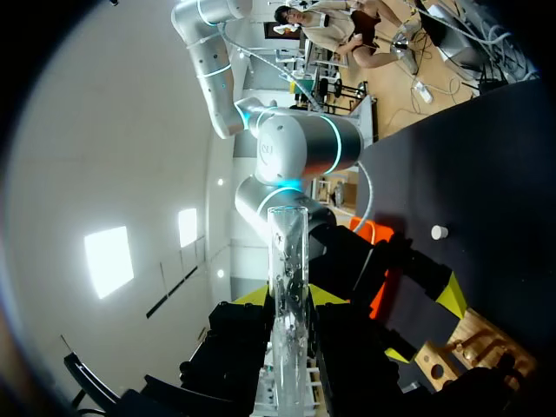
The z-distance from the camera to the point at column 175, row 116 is 7ft.
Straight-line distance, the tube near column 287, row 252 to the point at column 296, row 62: 18ft.
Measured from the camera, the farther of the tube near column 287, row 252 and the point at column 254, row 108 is the point at column 254, row 108.
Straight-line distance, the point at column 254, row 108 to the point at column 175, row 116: 8ft.
